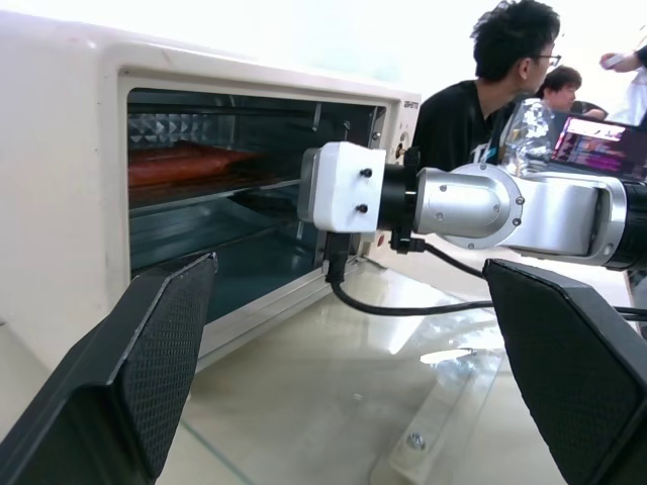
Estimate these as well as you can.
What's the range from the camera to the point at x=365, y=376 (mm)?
approx. 305 millimetres

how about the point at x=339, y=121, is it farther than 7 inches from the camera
yes

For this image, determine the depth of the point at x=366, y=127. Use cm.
approx. 36.9 centimetres

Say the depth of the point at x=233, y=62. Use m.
approx. 0.190 metres

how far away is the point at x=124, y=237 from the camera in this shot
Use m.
approx. 0.186 metres

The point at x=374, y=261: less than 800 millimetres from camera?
yes

